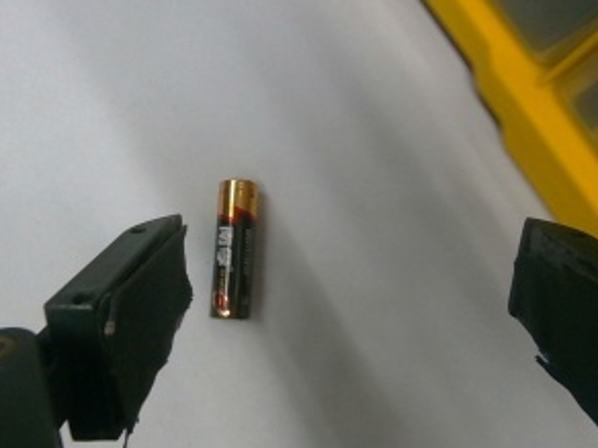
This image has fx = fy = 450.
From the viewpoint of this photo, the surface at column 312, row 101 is 7.1 inches away.
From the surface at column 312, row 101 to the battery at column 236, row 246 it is 2.7 inches.
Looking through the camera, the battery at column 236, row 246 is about 6.1 inches away.
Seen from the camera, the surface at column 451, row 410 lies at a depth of 6.4 inches.
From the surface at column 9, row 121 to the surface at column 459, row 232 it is 7.1 inches.
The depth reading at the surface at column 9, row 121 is 6.7 inches.
